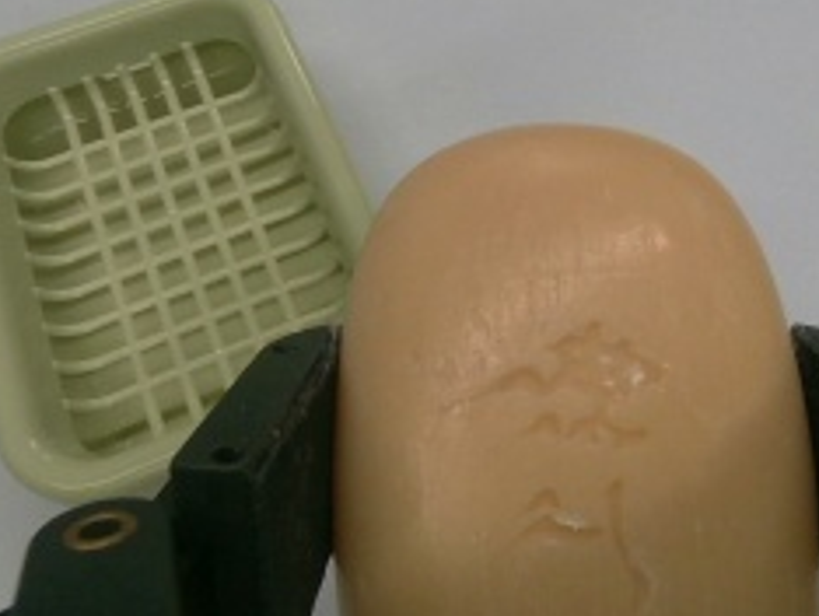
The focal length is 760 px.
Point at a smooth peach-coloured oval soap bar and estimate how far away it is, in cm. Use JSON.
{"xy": [582, 554], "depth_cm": 7.3}
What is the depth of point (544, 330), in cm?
7.9
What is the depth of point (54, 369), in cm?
16.4
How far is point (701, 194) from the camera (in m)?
0.089
